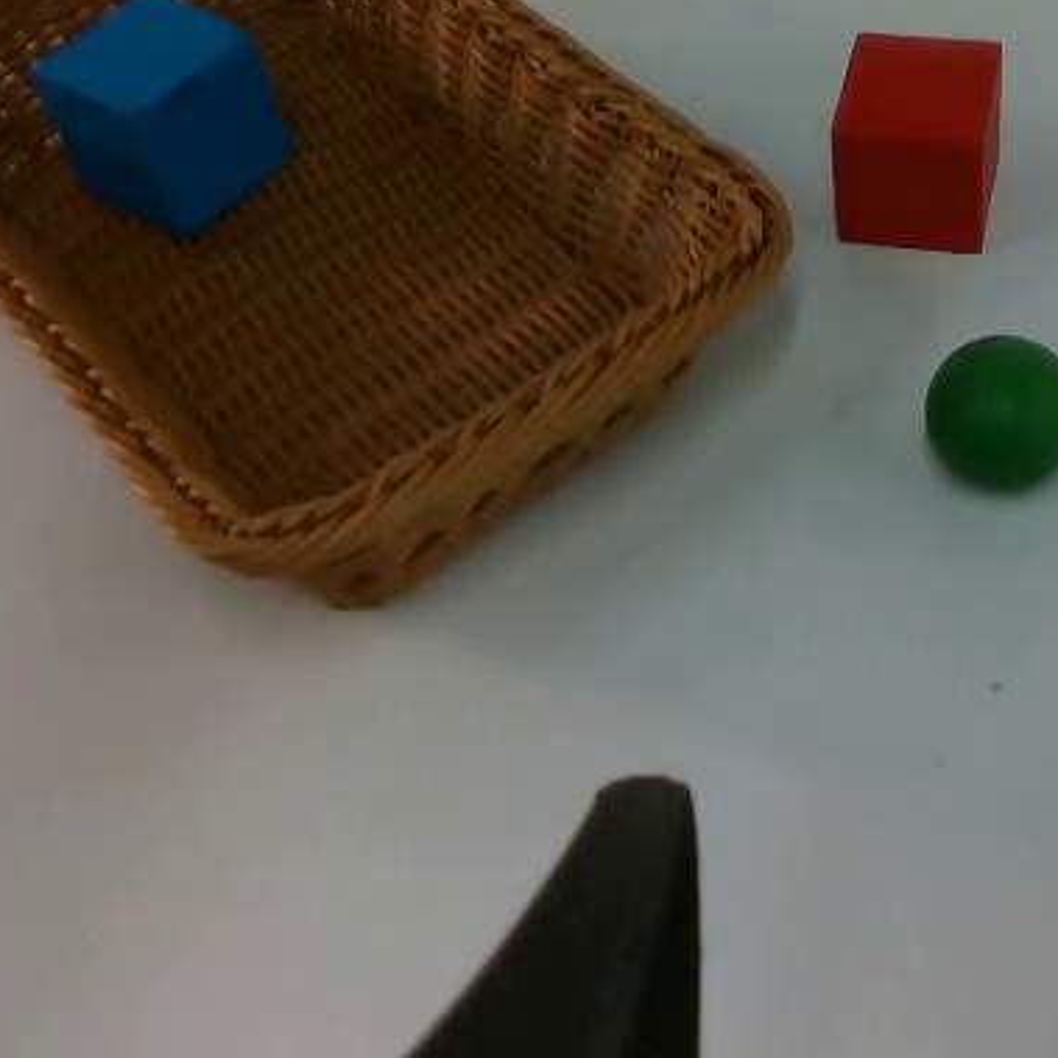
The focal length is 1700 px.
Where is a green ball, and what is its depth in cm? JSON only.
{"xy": [1003, 411], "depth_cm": 45.7}
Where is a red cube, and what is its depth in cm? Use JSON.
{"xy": [914, 138], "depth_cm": 51.0}
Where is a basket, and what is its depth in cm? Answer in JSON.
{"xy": [718, 191], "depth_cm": 48.2}
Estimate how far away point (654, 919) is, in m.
0.092
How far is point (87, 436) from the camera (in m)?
0.517
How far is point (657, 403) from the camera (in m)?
0.501
